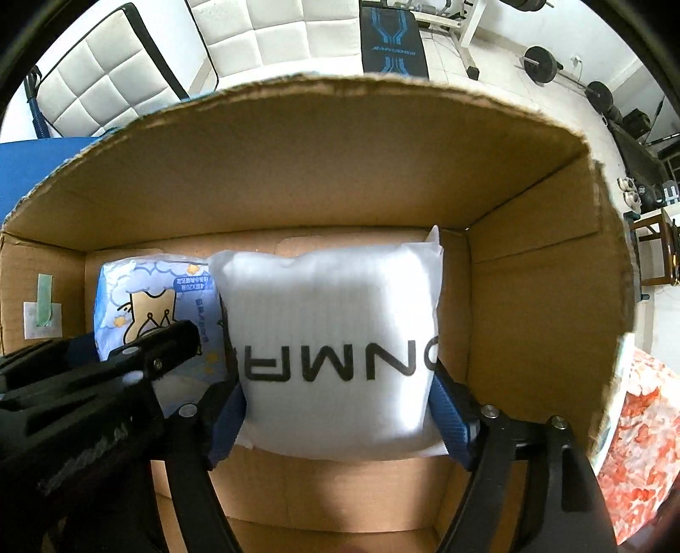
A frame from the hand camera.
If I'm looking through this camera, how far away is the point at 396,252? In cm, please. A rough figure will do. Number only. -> 9
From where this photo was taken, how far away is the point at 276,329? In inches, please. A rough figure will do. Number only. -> 4
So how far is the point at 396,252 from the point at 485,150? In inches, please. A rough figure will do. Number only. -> 2
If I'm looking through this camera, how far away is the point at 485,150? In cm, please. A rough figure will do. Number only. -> 6
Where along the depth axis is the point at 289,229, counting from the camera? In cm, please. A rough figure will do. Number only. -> 15
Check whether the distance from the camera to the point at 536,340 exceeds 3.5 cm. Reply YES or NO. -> YES
